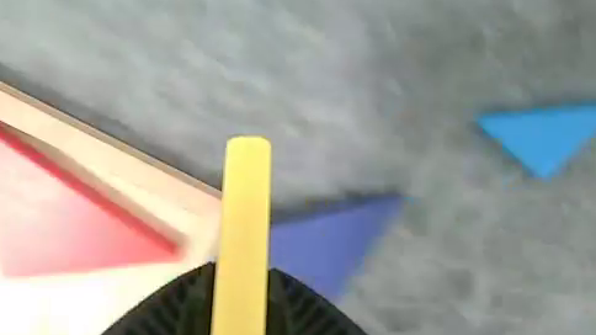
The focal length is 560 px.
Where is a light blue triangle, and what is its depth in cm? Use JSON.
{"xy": [546, 133], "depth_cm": 19.2}
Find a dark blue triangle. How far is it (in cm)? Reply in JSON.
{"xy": [334, 240], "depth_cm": 20.4}
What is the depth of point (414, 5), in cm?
18.7
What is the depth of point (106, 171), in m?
0.204
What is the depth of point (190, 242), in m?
0.209
